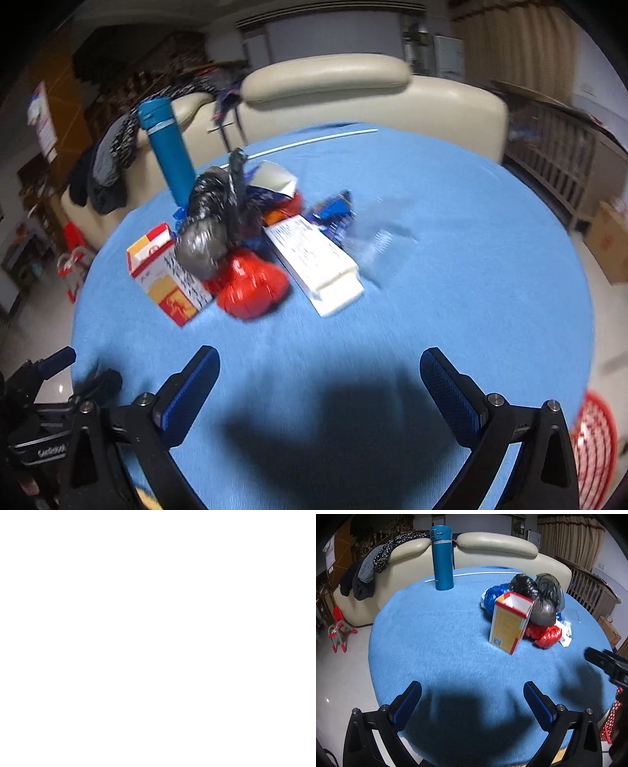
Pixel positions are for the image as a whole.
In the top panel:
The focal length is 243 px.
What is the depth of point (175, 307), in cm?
19.2
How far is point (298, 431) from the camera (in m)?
0.134
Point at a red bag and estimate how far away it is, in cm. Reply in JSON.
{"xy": [251, 286], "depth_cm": 17.5}
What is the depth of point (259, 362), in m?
0.174
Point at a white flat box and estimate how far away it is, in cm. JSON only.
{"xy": [317, 259], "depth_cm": 21.3}
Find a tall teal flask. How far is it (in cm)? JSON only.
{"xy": [169, 157], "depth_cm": 33.7}
